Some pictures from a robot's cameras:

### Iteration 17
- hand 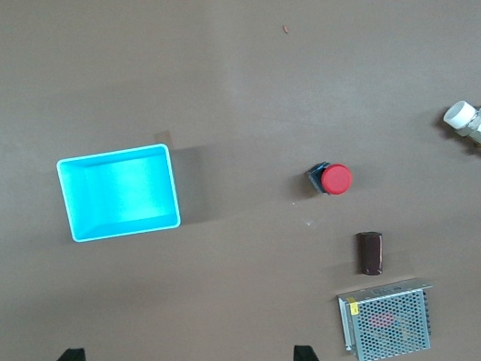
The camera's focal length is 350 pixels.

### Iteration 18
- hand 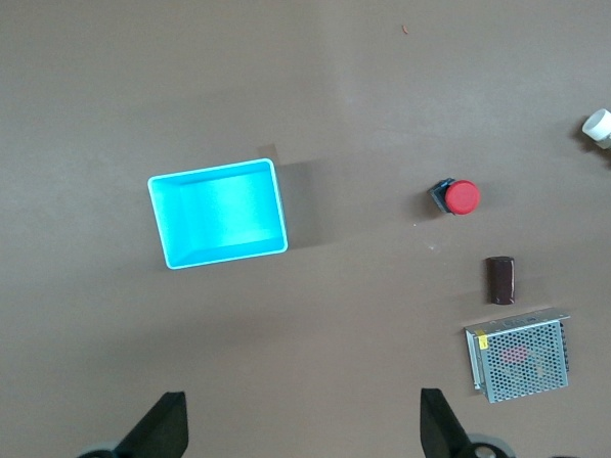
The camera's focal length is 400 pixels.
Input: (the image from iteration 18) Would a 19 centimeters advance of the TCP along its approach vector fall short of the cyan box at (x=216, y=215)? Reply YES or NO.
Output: YES.
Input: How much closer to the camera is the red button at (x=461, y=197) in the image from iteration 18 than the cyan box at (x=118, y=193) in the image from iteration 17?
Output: 7.6 centimeters.
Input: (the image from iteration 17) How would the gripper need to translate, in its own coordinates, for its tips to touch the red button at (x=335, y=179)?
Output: Right 16.2 centimeters, then up 9.1 centimeters, then forward 28.7 centimeters.
